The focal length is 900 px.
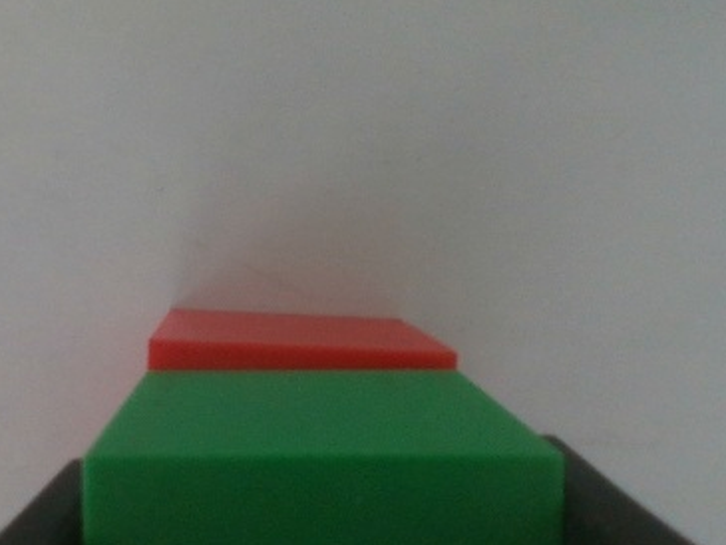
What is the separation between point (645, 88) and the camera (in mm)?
195

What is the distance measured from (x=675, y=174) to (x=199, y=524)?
13.6cm

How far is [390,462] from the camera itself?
10.7 cm

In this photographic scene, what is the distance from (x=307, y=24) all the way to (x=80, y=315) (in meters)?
0.07

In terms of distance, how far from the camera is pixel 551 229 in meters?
0.19

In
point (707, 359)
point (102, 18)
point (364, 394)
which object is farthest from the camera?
point (707, 359)

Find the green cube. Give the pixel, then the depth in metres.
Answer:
(321, 510), 0.105 metres

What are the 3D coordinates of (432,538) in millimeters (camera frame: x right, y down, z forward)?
(8, 31, 107)

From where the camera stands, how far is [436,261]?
0.19 meters

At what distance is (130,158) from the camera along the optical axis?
181 mm

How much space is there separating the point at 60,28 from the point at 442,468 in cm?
12.3

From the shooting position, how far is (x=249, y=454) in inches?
4.11

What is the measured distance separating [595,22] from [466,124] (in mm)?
34

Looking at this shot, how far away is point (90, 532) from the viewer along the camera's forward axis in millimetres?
101

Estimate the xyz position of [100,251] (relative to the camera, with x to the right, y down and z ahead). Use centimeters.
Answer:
(-5.4, -0.4, 18.1)

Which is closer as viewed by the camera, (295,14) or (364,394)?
(364,394)

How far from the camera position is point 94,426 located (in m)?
0.18

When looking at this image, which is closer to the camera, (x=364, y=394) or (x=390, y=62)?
(x=364, y=394)
